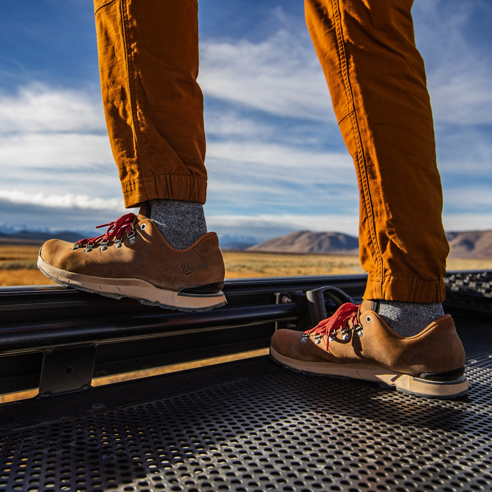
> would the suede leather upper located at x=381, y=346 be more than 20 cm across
No.
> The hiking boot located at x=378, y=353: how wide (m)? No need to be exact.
0.12 m.
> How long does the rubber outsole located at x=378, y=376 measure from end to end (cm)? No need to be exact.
30 cm.
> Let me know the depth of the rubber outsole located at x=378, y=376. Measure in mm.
862 mm.
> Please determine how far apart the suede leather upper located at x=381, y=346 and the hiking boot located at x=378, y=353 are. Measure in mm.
12 mm.
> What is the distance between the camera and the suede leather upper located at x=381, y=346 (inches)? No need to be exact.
33 in.
